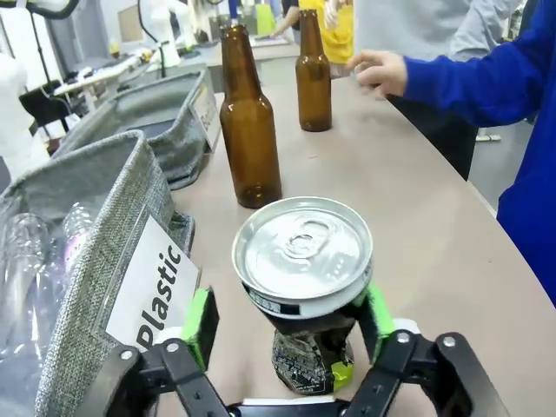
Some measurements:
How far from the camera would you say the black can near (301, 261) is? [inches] 4.5 inches.
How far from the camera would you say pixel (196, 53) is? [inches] 81.4 inches.
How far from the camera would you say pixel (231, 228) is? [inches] 13.0 inches.
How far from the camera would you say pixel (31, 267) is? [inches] 9.4 inches.
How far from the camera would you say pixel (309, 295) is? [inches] 4.1 inches.
